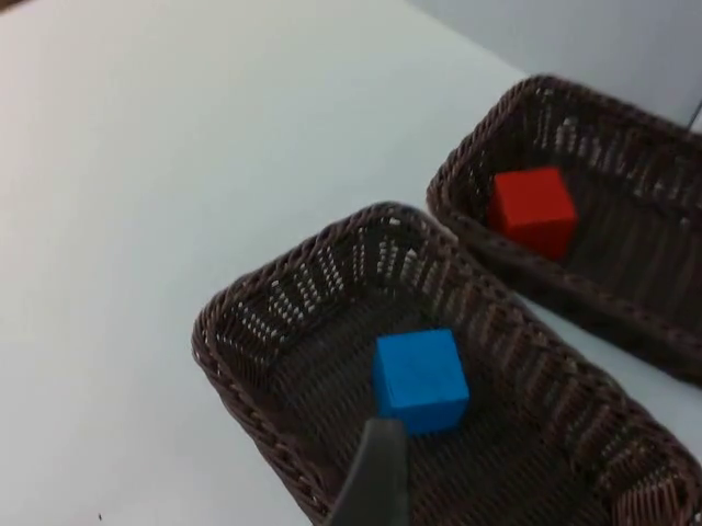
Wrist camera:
From where the camera sits, does the blue cube at (x=421, y=380) lie nearer than point (x=195, y=121)? Format: JSON
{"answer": true}

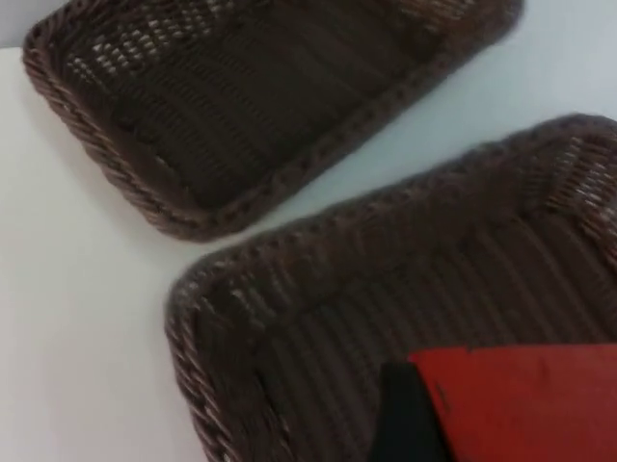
From where the camera sits, does the red cube at (x=524, y=404) lie nearer than point (x=188, y=433)? Format: JSON
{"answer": true}

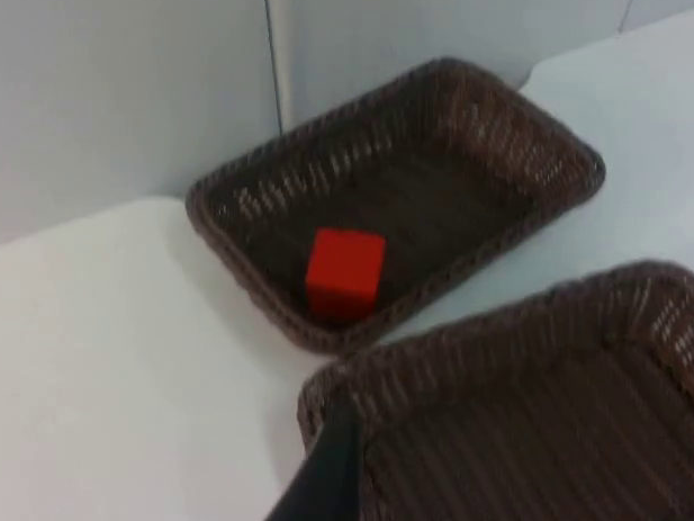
From where the camera sits, does point (x=415, y=295) lie nearer than point (x=438, y=317)? Format: JSON
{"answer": true}

